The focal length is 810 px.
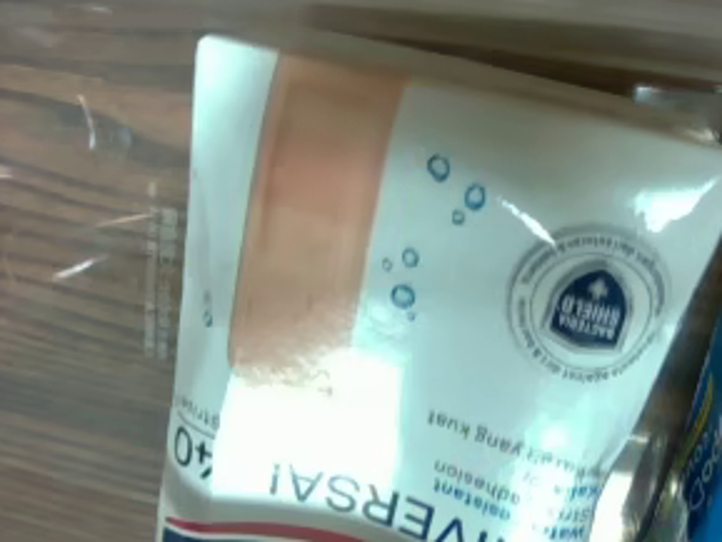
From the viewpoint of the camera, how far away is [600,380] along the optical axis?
11.8 centimetres

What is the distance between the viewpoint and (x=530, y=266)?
115 mm

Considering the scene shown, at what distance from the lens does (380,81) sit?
0.379 ft

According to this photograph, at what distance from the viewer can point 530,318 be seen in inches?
4.59

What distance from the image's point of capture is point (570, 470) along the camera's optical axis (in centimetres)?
12.3

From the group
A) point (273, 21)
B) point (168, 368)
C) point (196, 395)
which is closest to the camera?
point (196, 395)

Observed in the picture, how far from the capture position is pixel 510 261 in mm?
115

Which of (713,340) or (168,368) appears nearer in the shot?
(713,340)

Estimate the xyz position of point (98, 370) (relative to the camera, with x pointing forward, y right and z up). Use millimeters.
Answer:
(191, -62, -24)

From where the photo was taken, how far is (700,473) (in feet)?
0.434

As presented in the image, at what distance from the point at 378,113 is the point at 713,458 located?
0.248 ft

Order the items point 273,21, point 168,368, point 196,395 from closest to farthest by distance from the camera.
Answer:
point 196,395, point 273,21, point 168,368

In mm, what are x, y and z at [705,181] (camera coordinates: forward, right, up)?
(109, 46, 12)

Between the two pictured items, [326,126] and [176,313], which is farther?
[176,313]

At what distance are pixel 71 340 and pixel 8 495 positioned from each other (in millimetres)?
50

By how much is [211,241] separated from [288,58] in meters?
0.031

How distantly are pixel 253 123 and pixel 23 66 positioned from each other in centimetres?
8.2

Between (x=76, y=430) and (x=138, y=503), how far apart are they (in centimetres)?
2.4

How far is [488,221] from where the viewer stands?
115mm

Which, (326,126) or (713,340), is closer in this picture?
(326,126)

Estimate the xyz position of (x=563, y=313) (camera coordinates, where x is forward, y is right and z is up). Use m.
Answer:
(0.115, 0.029, -0.006)

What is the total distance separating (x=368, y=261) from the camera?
0.397ft
